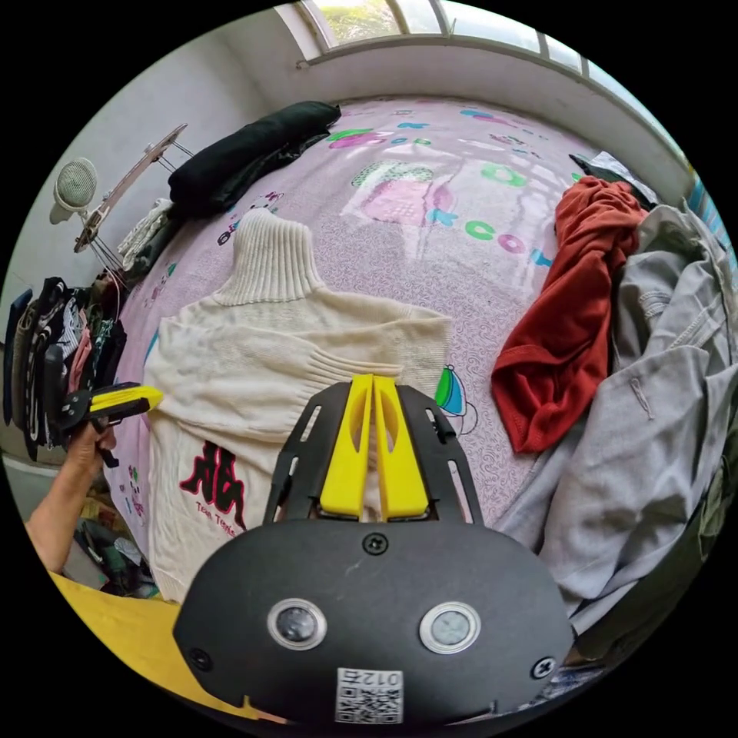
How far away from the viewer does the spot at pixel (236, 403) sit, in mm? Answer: It's roughly 203 millimeters from the lens.
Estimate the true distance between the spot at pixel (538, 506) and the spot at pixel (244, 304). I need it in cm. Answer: Just about 40.6 centimeters.
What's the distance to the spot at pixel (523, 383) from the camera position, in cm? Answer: Depth: 16.4 centimeters.
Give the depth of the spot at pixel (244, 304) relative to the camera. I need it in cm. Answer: I'd say 26.1 centimeters.
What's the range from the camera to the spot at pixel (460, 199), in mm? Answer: Maybe 246 millimeters.
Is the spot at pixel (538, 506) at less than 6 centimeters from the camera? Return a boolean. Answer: false
